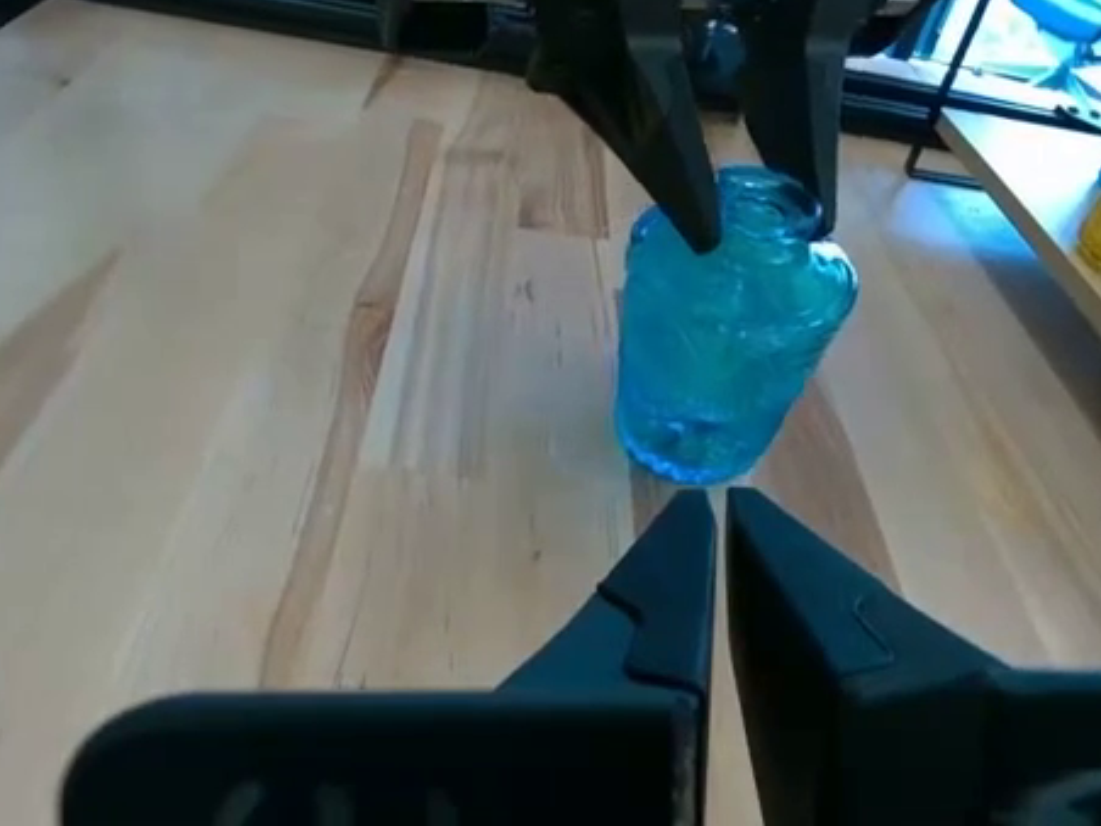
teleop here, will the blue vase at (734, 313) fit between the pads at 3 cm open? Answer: No
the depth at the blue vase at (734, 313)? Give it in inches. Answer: Close to 8.5 in.
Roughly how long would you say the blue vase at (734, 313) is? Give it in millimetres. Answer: I'd guess 99 mm.
